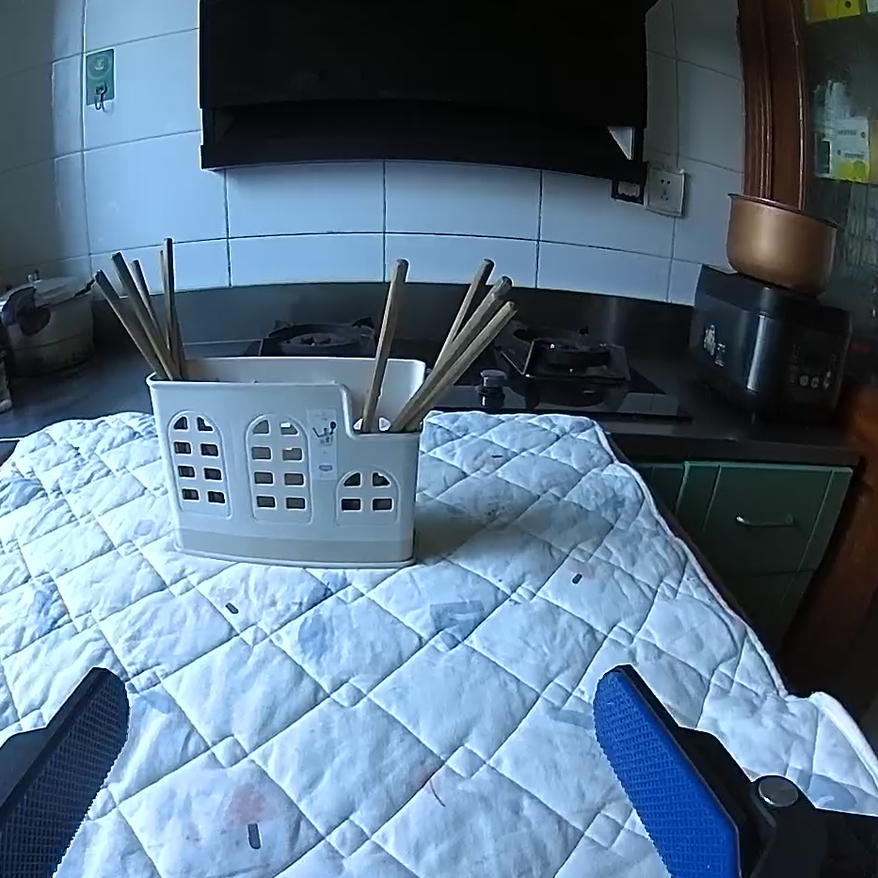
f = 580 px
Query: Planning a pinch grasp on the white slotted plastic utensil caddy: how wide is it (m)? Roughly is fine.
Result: 0.19
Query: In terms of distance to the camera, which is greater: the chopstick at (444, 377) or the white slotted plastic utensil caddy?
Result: white slotted plastic utensil caddy
